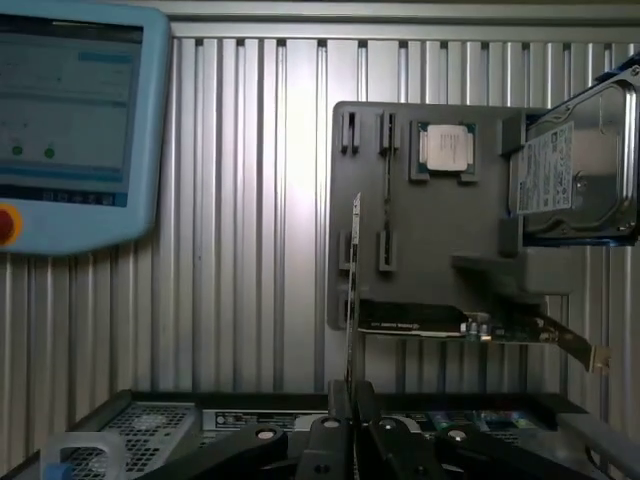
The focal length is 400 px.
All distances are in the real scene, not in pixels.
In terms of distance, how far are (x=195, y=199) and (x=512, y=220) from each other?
0.969 feet

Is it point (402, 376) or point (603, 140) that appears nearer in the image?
point (603, 140)

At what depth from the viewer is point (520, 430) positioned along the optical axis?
0.329m

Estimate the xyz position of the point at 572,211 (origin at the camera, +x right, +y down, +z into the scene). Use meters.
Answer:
(0.179, -0.023, 0.275)

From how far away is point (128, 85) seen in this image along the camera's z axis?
0.349 meters

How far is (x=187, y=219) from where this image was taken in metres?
0.380

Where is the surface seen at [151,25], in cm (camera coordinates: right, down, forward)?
(-15.0, -19.6, 34.8)

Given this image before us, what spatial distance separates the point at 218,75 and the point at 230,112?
3.9 cm

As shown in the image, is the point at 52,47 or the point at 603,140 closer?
the point at 603,140

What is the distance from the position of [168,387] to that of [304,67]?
0.337 meters

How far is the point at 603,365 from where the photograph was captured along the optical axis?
0.837 ft

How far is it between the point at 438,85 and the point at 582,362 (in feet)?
0.889

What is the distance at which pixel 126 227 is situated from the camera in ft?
1.121

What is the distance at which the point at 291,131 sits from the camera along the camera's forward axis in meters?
0.382

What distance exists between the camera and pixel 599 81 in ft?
0.838

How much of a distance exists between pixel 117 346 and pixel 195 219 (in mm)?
144

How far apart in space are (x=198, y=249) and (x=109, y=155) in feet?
0.374

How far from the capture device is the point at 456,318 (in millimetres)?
314

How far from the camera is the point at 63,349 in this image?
378 millimetres

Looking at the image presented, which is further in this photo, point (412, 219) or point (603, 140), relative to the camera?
point (412, 219)

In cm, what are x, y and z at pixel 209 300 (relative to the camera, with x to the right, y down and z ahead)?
(-10.6, 5.4, 38.0)
